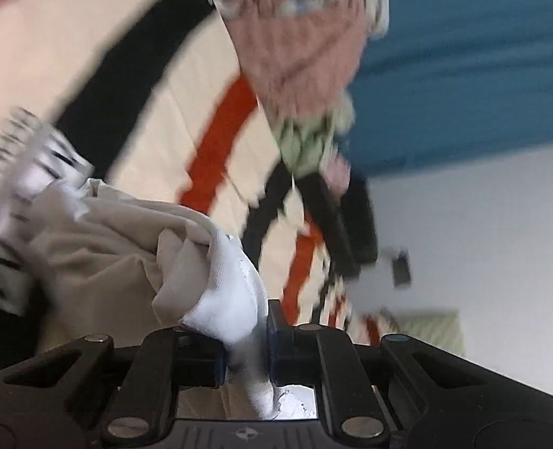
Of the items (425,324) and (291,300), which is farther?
(425,324)

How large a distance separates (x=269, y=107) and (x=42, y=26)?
3.601 feet

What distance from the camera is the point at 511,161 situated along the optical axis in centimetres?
204.8

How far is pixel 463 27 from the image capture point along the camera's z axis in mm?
1564

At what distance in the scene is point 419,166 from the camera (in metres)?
2.25

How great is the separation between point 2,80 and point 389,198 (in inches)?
85.63

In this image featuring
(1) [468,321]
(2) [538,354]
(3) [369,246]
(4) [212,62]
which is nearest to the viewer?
(4) [212,62]

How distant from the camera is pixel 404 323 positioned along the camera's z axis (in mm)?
1625

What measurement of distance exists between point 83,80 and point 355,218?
1.82 meters

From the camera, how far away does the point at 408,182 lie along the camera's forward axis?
2252 mm

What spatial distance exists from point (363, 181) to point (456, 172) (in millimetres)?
568

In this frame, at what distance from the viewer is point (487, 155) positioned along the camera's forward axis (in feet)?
6.96

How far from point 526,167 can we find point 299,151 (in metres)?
1.44

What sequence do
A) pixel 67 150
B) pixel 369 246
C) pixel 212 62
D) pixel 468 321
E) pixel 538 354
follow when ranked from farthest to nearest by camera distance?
pixel 369 246 > pixel 468 321 > pixel 538 354 > pixel 212 62 > pixel 67 150

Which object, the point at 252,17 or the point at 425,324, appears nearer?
the point at 252,17

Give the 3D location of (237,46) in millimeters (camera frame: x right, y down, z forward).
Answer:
(-109, -520, 1078)

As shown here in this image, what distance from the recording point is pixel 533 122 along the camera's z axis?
1892 millimetres

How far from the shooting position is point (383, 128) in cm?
206.1

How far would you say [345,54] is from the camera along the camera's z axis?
4.104ft

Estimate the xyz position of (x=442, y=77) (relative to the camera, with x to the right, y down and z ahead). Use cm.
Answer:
(84.8, -72.9, 178.5)

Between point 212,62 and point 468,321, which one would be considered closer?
point 212,62

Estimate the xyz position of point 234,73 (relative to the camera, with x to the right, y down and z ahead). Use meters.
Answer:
(-0.073, -0.274, 0.681)

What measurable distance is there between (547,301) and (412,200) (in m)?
0.95
